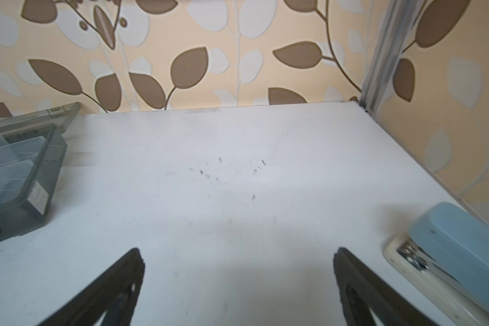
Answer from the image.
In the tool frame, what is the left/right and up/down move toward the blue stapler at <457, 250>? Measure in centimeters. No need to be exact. Right: 15 cm, down: 3 cm.
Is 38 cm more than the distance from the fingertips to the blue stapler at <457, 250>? Yes.
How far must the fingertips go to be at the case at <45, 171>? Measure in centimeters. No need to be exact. About 32 cm.
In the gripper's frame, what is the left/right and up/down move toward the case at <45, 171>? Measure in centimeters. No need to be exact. Left: 27 cm, down: 6 cm.
